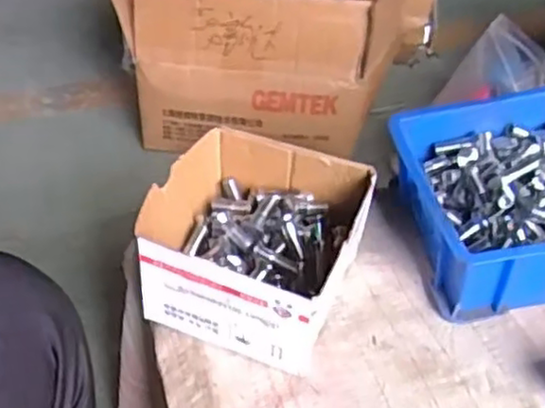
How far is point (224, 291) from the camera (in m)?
0.484
